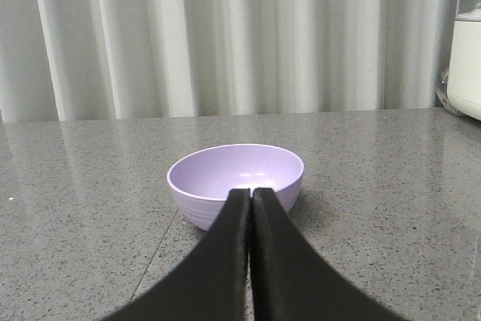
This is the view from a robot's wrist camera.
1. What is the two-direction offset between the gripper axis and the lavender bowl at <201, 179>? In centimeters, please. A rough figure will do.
left by 5 centimeters / down by 14 centimeters
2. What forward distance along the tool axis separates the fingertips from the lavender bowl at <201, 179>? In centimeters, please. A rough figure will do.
27 centimeters
